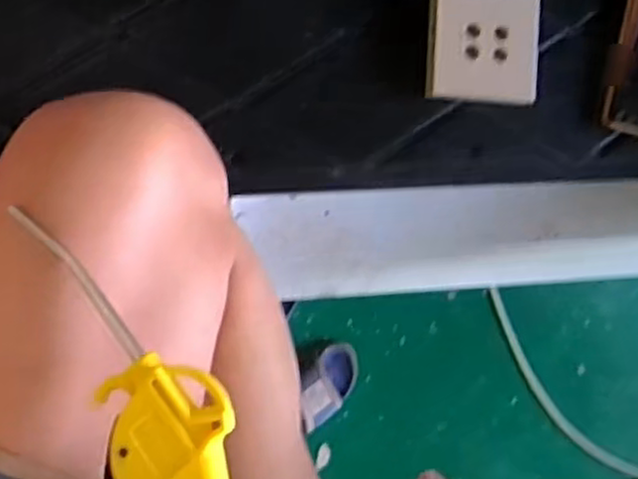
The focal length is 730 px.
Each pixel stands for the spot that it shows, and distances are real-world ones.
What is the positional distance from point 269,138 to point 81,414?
9.76 inches

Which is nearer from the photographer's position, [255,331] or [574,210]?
[255,331]

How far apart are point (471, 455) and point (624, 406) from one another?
1.127 feet

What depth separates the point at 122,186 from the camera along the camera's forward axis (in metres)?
0.359

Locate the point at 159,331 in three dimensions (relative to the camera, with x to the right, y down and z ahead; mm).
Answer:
(-77, 44, 357)

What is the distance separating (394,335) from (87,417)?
111.8 centimetres

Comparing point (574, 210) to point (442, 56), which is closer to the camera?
point (442, 56)

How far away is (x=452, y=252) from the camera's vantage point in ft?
1.974

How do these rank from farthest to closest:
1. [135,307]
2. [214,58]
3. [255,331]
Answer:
[214,58] > [255,331] > [135,307]

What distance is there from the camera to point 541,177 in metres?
0.574

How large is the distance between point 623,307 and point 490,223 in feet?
3.355

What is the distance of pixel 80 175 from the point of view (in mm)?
353

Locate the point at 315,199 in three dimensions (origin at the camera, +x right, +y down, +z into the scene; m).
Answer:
(-0.003, -0.031, 0.556)

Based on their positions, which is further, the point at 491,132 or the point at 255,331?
the point at 491,132

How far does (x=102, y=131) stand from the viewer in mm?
359

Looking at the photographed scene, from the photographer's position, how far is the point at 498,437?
144.6cm

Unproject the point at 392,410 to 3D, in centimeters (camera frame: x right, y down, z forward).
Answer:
(13.9, 31.9, 140.5)

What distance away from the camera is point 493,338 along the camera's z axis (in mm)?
1444

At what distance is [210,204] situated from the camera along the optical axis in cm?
40.5

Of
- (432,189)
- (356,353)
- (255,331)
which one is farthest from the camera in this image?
(356,353)

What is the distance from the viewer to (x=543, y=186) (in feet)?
1.903

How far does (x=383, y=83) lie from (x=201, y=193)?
0.202 metres

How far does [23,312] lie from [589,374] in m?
1.385
